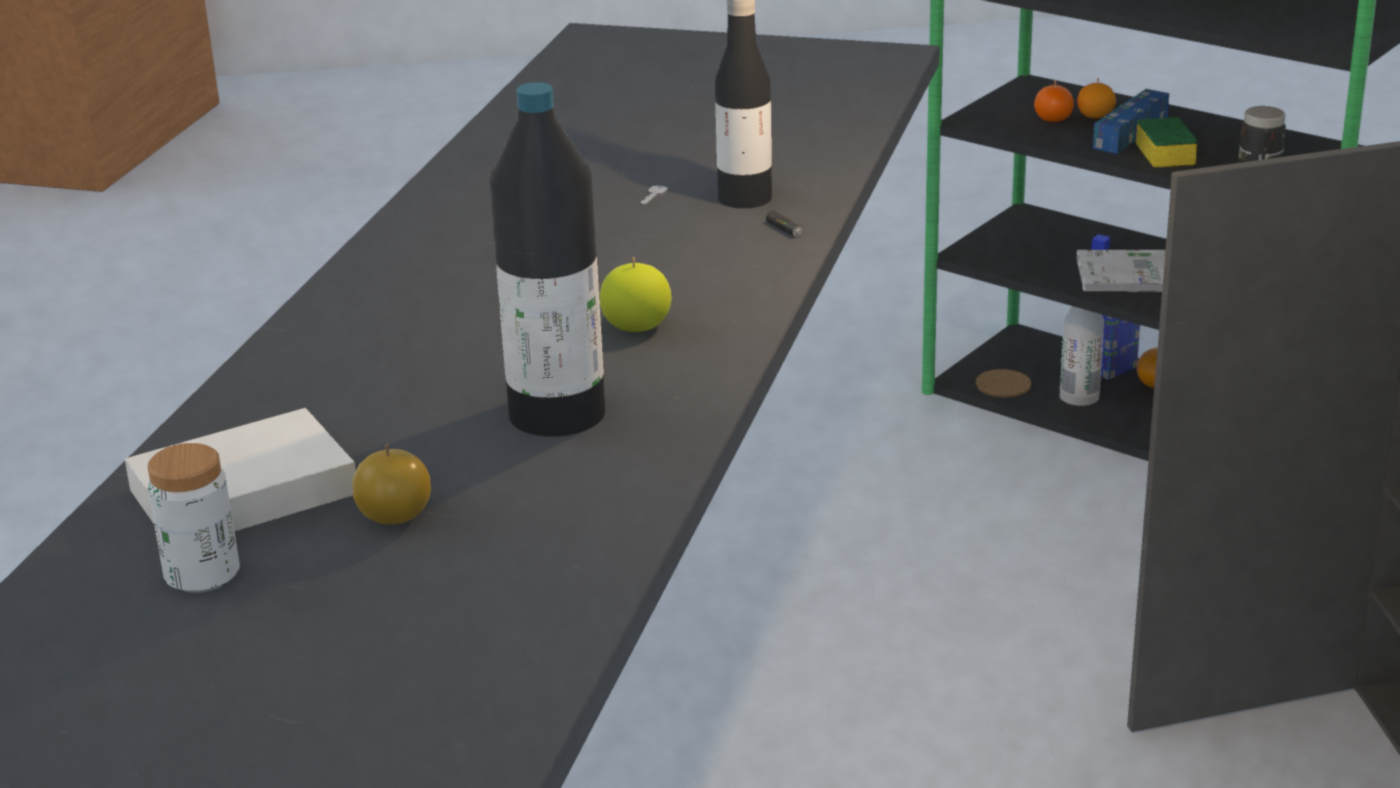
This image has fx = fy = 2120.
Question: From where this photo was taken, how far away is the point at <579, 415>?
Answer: 189 centimetres

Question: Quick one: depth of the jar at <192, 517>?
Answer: 165 centimetres

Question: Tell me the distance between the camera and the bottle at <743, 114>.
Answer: 228 centimetres

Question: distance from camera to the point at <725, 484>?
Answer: 334 centimetres

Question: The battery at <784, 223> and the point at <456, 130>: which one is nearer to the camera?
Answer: The battery at <784, 223>

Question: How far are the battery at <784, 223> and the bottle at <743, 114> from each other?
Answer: 13 centimetres

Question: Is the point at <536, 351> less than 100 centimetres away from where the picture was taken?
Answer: No

